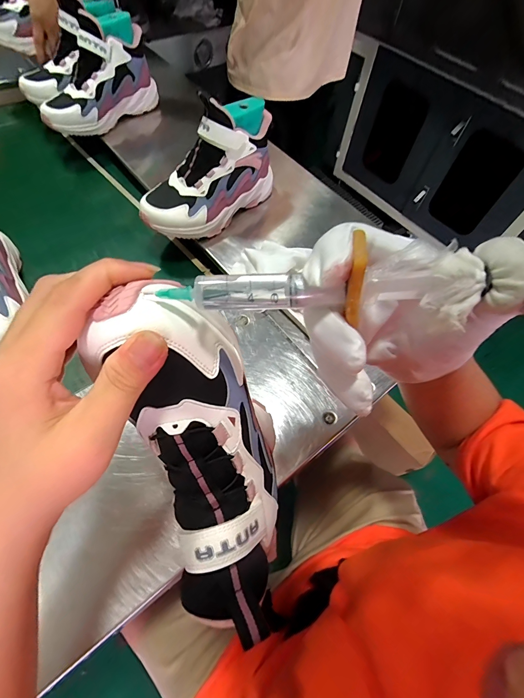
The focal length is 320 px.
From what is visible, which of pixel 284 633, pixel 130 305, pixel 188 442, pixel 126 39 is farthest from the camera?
pixel 126 39

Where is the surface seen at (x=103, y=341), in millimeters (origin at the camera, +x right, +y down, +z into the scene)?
(-78, -4, 158)

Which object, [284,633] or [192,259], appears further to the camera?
[192,259]

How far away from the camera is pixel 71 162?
84.2cm

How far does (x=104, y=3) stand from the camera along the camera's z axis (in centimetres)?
62.4

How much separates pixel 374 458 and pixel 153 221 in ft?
2.839

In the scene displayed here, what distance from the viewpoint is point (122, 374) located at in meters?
0.151

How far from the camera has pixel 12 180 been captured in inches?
31.07

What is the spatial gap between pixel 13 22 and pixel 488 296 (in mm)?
971

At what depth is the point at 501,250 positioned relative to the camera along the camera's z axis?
130mm

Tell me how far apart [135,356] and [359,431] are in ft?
2.977

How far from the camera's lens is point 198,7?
1.162 metres

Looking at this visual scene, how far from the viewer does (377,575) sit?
0.262 metres

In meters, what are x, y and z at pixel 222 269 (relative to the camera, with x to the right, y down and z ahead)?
(-0.064, -0.129, 0.518)

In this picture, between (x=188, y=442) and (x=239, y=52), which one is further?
(x=239, y=52)

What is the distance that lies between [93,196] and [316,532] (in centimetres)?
82.8

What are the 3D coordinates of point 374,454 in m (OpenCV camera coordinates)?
(0.334, 0.314, 0.953)

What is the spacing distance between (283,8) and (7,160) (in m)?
0.717

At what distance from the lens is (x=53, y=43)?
2.150ft

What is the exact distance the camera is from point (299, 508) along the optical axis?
1.883 ft

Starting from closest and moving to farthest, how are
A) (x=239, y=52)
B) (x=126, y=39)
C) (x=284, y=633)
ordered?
(x=284, y=633)
(x=126, y=39)
(x=239, y=52)

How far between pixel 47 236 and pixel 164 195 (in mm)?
263

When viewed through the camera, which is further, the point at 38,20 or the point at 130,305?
the point at 38,20
